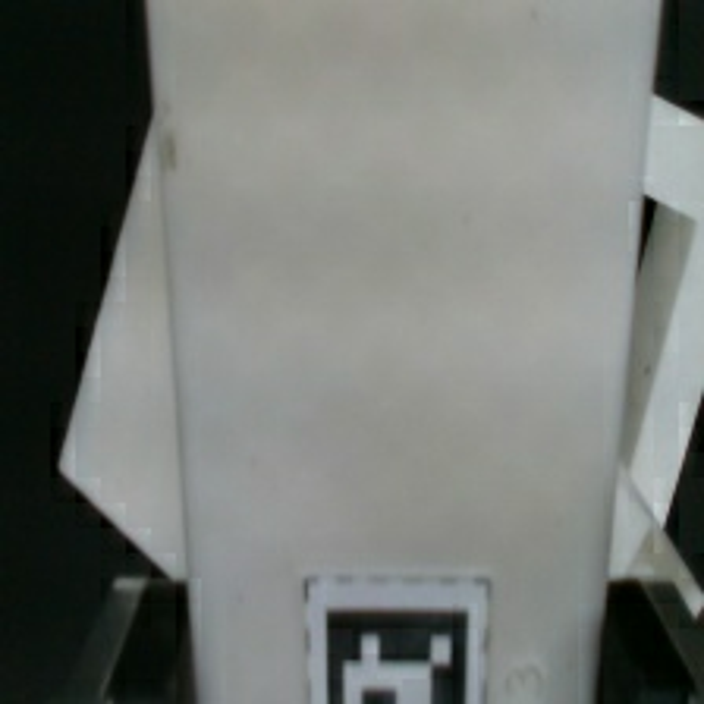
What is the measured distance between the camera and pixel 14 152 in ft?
0.746

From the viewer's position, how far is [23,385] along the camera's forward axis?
0.248 metres

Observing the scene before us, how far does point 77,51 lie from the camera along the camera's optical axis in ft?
0.718

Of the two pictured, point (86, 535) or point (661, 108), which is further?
point (86, 535)

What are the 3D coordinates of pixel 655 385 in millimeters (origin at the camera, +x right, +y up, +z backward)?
(125, -9, -209)

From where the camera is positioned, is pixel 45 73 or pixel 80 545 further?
pixel 80 545

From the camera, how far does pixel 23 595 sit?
0.883ft

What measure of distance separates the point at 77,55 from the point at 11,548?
153 mm

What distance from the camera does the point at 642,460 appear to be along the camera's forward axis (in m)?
0.214

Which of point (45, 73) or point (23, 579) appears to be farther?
point (23, 579)

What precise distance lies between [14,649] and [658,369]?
0.336 meters

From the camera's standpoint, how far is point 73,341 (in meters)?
0.243

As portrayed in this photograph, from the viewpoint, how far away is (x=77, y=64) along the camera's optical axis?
220 millimetres

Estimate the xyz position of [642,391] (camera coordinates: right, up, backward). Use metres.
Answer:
(0.123, -0.011, -0.215)

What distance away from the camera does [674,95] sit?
21.3 centimetres

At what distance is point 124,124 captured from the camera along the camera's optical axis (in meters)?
0.224

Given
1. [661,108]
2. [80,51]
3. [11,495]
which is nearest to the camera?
[661,108]

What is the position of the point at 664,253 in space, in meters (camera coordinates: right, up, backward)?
(0.132, 0.023, -0.214)

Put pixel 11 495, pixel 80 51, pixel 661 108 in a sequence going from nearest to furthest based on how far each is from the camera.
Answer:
pixel 661 108, pixel 80 51, pixel 11 495

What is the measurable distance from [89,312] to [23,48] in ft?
0.232

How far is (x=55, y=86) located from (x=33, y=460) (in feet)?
0.354

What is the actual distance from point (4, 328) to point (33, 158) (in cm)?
5.2

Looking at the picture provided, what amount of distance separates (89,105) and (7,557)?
0.147m
